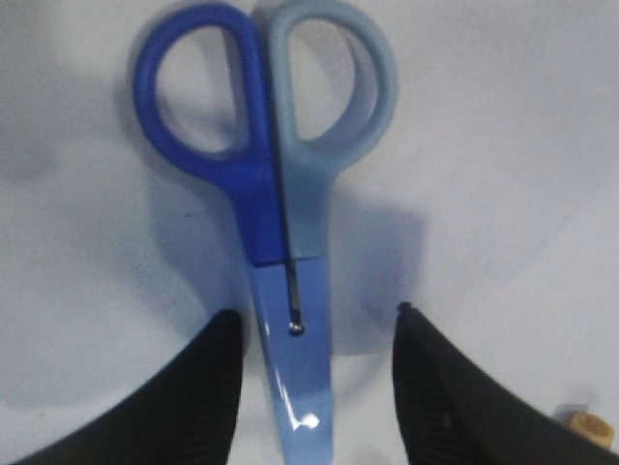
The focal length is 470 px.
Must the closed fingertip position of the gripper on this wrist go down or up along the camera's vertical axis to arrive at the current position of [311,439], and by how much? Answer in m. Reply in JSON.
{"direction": "down", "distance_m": 0.031}

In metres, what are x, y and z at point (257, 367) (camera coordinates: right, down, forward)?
(-0.014, 0.040, 0.126)

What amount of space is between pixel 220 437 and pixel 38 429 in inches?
2.23

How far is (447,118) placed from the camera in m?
0.112

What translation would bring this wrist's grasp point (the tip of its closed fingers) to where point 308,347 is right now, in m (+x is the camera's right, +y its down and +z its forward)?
(-0.003, 0.001, 0.001)

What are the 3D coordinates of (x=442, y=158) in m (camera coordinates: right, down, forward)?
(0.032, -0.014, 0.116)

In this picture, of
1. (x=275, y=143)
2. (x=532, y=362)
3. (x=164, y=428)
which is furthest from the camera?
(x=532, y=362)

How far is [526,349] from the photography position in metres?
0.140

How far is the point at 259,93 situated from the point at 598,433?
0.142 meters

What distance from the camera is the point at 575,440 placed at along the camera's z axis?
0.219 ft

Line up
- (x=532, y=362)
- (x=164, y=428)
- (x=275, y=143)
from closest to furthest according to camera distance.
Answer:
(x=164, y=428) → (x=275, y=143) → (x=532, y=362)

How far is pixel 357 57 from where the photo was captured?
104 mm

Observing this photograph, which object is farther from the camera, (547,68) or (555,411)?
(555,411)

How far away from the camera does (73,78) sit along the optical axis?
3.80 inches

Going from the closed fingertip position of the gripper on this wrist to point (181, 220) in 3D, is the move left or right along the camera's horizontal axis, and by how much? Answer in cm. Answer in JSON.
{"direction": "left", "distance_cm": 3.2}

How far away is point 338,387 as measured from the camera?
0.133 m

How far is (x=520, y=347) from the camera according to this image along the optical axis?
139mm

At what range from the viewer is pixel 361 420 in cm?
13.8

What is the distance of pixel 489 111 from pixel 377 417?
0.294 feet

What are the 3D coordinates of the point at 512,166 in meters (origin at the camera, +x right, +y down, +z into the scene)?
(0.050, -0.013, 0.119)

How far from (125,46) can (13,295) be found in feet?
0.202

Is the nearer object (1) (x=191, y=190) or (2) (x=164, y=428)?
(2) (x=164, y=428)

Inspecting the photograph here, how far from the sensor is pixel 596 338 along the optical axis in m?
0.143

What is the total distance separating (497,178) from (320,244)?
48 millimetres

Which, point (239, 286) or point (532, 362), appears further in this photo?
point (532, 362)

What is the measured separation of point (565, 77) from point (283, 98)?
68 mm

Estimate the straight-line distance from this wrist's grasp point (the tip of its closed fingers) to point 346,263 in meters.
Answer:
0.021
